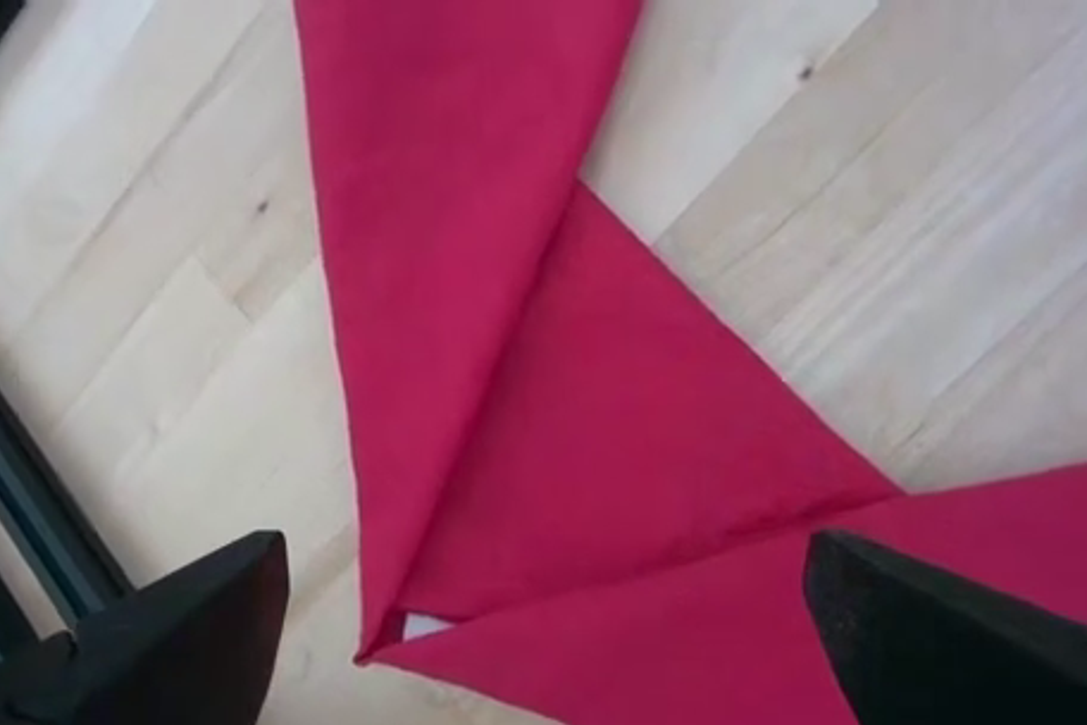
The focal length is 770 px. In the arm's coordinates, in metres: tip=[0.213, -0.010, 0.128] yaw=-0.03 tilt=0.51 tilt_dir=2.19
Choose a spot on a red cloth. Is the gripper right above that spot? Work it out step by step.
Red cloth: pixel (601, 468)
Where the gripper would land: (659, 519)
Error right in the image ≈ -0.019 m
Error up in the image ≈ 0.016 m
Image right, in the arm's axes = (cos(yaw), sin(yaw)) = (cos(-0.03), sin(-0.03)) = (1.000, -0.030)
Image up, in the arm's axes = (-sin(yaw), cos(yaw)) = (0.030, 1.000)
Move = error right × image right + error up × image up = -0.019 × (1.000, -0.030) + 0.016 × (0.030, 1.000) = (-0.019, 0.017) m
New position = tip + move = (0.213, -0.010) + (-0.019, 0.017) = (0.194, 0.007) m
Length of the move = √((-0.019)² + 0.017²) = 0.025 m
Lined up (within 0.02 m)? 0.025 ≥ 0.02, so no
